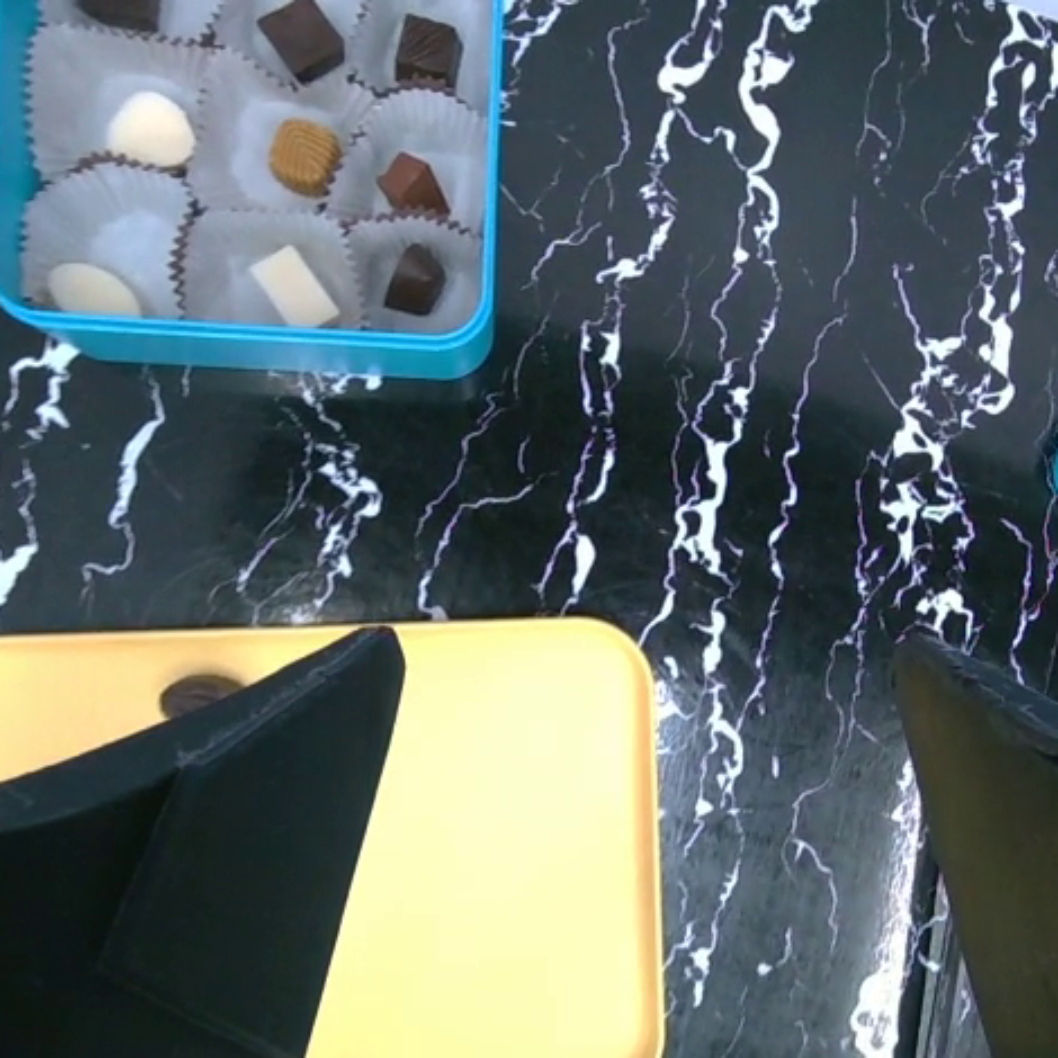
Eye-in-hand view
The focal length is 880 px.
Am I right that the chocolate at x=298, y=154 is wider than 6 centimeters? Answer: nope
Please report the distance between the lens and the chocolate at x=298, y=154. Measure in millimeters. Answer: approximately 368 millimeters
